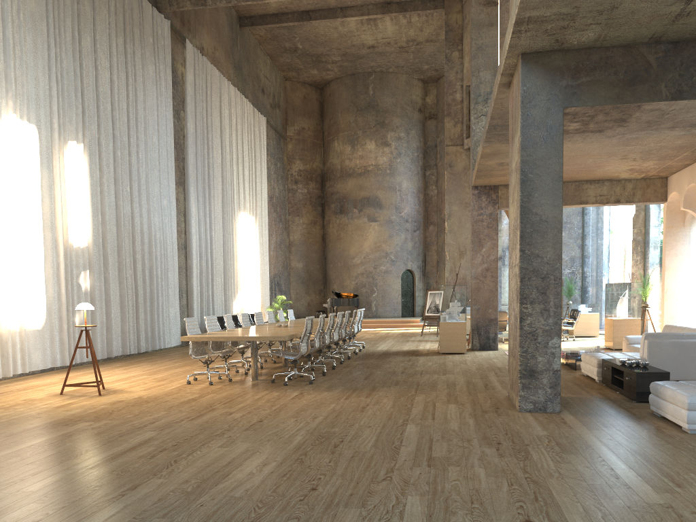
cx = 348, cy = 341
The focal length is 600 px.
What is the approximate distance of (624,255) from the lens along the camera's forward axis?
31032 mm

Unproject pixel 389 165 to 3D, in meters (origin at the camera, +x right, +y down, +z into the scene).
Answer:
(1.90, -8.13, 27.56)

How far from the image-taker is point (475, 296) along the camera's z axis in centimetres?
1411

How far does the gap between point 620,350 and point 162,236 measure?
11.5 metres

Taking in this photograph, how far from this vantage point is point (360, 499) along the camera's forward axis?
3817 mm

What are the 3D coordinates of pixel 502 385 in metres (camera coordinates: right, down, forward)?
(2.24, 0.63, 8.65)

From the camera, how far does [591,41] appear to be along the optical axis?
6.06m

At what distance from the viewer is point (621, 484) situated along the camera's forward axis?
405cm

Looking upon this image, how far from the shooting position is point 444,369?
10625 mm

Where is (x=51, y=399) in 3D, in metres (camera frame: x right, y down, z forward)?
(-3.93, 0.77, 7.94)

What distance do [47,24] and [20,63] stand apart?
1.30m

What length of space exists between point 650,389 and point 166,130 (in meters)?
13.7

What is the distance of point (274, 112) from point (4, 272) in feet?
61.8

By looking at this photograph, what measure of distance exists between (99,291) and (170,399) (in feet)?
19.4

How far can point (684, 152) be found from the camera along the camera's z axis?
10.9 meters

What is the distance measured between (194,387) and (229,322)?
2353mm

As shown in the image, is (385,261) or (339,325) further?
(385,261)

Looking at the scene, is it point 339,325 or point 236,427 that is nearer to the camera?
point 236,427

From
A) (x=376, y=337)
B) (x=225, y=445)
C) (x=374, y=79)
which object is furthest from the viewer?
(x=374, y=79)

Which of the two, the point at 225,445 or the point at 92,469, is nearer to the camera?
the point at 92,469

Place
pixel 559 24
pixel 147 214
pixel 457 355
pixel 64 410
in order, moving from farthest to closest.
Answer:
1. pixel 147 214
2. pixel 457 355
3. pixel 64 410
4. pixel 559 24

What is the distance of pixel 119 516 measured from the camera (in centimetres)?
358

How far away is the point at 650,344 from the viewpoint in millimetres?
8540
